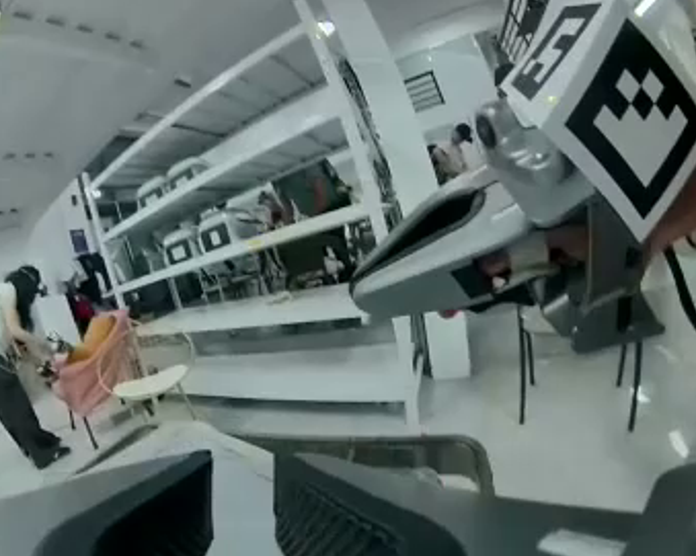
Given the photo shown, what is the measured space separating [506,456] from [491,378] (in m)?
0.573

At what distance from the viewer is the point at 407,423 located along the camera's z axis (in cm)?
146.5

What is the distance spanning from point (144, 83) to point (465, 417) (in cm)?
342.9

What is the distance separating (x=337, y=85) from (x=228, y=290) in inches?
138.20

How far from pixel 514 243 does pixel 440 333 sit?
68.99 inches

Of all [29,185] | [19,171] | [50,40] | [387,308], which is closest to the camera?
[387,308]

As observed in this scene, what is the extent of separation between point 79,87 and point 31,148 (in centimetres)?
112.1

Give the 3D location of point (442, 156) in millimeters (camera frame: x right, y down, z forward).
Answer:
(1208, -1471, 3880)

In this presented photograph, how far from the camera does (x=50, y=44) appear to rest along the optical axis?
1.091 metres

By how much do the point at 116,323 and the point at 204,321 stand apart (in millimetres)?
717

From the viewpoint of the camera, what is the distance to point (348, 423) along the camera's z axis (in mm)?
1545

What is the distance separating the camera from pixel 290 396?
64.91 inches

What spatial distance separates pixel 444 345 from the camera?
178.6 cm

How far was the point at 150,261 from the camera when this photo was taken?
6.278 feet

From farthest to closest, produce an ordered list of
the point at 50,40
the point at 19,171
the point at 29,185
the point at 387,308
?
the point at 29,185 > the point at 19,171 > the point at 50,40 > the point at 387,308

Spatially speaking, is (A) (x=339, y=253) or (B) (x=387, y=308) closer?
(B) (x=387, y=308)

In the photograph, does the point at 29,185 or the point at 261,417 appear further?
the point at 29,185

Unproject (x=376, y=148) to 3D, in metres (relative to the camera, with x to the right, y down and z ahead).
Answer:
(0.180, -0.700, 1.697)

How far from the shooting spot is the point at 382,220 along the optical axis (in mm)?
1297

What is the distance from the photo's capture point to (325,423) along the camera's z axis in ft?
5.143

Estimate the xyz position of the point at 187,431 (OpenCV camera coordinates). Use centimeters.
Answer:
(-27.9, 28.9, 47.1)

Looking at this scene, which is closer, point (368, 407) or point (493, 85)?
point (368, 407)

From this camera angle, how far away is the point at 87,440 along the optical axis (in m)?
1.513
